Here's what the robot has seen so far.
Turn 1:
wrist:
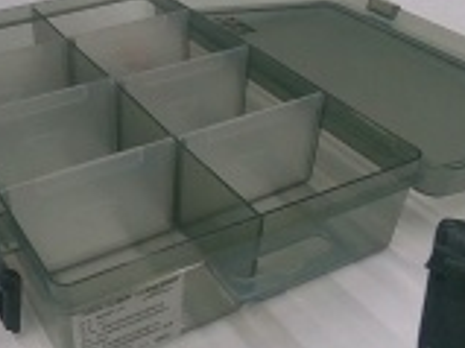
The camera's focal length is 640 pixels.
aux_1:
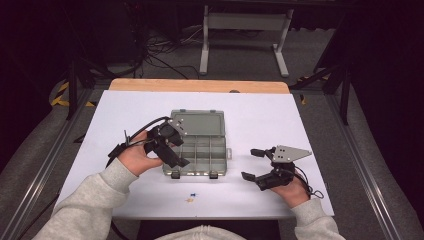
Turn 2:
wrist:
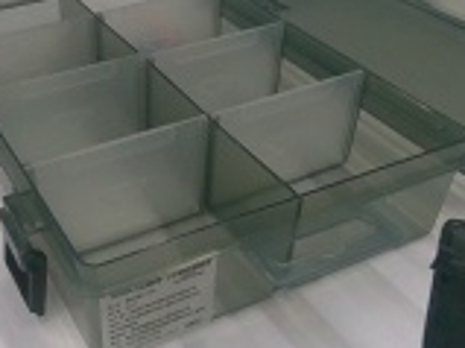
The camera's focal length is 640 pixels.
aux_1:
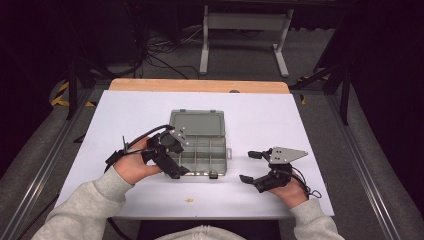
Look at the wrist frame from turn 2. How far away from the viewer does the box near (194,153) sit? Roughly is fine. 213 mm
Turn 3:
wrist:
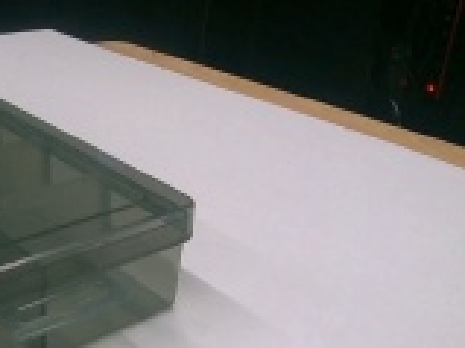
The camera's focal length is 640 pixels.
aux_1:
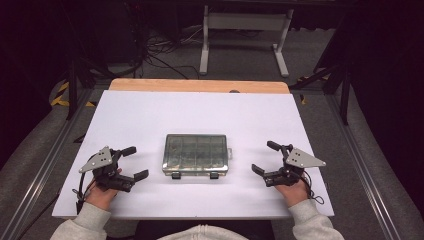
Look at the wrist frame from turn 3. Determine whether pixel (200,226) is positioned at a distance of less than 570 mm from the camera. Yes
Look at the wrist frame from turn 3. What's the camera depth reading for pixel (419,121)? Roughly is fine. 2048 mm
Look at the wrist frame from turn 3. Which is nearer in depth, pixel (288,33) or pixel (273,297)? Pixel (273,297)
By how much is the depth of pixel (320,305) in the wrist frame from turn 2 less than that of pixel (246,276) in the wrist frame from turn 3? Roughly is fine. 77 mm
